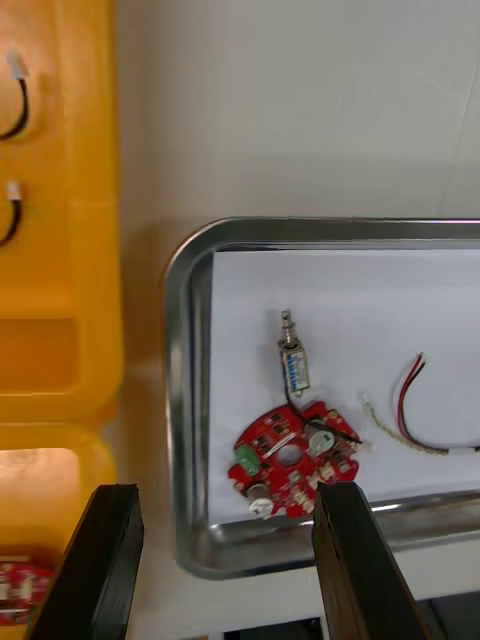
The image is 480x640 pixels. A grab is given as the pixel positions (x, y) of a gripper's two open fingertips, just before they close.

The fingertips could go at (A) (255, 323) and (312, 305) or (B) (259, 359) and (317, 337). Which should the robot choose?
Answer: B

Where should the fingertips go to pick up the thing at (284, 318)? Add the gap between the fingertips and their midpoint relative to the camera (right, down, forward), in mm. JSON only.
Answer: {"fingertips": [[261, 354], [316, 340]], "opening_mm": 36, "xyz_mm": [37, 23, 247]}

